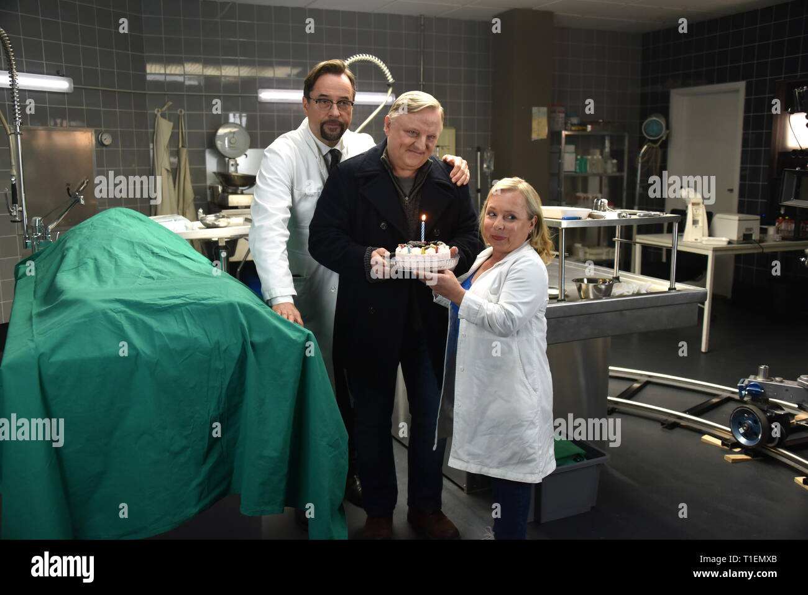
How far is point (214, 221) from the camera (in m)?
3.58
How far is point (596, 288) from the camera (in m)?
2.67
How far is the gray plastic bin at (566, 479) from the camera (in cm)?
249.0
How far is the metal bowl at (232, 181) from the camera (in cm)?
547.3
